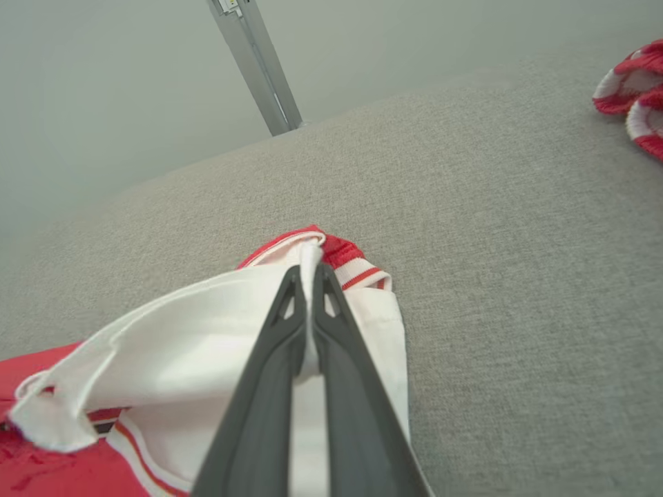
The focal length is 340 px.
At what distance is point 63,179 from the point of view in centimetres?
77.8

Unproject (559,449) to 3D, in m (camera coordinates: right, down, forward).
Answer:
(0.082, 0.072, 0.127)

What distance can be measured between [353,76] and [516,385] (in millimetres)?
623

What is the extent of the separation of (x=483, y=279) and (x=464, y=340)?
3.5 centimetres

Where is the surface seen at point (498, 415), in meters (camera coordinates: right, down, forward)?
(0.065, 0.065, 0.138)

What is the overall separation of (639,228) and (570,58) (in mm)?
220

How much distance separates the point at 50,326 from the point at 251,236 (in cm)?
19.1

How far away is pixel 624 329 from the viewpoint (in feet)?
0.479

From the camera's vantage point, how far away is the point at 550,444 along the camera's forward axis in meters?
0.129

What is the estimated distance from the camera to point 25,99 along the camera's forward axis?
2.080 ft

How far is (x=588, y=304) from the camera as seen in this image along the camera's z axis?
156 millimetres

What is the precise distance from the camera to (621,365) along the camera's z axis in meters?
0.138

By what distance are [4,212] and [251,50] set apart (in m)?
0.856

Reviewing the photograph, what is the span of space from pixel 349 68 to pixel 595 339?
2.002ft

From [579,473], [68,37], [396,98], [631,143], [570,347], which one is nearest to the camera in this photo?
[579,473]

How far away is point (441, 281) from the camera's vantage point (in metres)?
0.183

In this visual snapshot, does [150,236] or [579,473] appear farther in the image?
[150,236]

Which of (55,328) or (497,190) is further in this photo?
(55,328)

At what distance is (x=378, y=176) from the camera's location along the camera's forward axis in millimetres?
259

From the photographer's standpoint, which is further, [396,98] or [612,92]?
[396,98]

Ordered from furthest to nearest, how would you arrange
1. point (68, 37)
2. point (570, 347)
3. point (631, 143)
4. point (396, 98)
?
point (68, 37) > point (396, 98) > point (631, 143) > point (570, 347)

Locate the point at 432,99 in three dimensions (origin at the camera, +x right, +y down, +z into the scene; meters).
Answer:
(0.096, -0.143, 0.333)

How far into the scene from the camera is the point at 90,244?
0.341 metres
